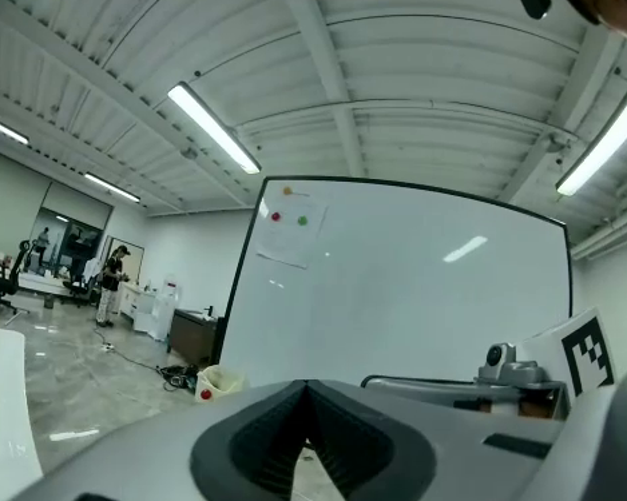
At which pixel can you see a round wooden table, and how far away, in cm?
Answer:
I don't see the round wooden table anywhere in the frame.
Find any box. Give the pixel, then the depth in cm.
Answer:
(221,381), 56 cm
